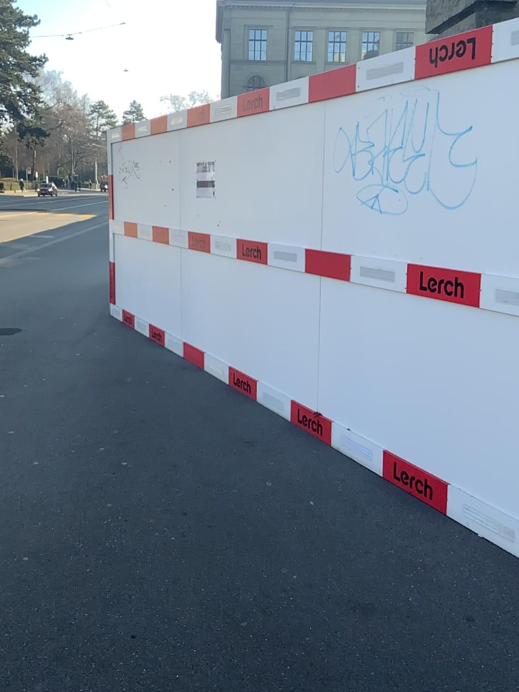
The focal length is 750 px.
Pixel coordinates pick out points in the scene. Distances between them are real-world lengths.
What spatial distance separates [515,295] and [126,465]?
220 cm

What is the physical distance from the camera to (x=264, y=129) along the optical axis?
4825 mm

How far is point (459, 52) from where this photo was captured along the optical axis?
316cm

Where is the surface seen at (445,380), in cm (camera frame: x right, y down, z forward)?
(85, 16, 352)

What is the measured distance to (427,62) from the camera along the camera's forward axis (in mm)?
3357

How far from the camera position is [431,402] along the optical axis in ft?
11.9

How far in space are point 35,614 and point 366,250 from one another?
7.81 feet

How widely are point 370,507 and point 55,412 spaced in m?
2.22

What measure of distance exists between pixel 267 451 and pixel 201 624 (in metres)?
1.72

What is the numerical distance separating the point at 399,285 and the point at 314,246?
0.85 m

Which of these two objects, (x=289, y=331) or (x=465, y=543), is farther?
(x=289, y=331)

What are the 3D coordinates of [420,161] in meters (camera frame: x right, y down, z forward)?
(0.75, -0.86, 3.51)

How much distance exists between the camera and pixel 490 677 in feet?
7.85

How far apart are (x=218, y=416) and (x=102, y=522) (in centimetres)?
152

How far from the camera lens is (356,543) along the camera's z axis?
3.29m

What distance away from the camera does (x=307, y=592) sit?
288 cm

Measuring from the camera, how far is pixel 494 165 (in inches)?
121

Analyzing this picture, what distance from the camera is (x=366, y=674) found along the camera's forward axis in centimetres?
239

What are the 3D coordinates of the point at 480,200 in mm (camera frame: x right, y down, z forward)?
(926, -611, 3164)
